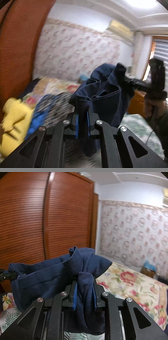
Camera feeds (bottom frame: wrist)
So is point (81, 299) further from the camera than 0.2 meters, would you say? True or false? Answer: false
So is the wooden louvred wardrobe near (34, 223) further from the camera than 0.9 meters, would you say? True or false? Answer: false
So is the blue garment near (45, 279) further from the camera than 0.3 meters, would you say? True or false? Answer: false
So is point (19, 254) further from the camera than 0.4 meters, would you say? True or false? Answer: true
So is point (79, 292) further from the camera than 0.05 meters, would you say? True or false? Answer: true
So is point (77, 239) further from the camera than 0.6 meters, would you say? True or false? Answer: true
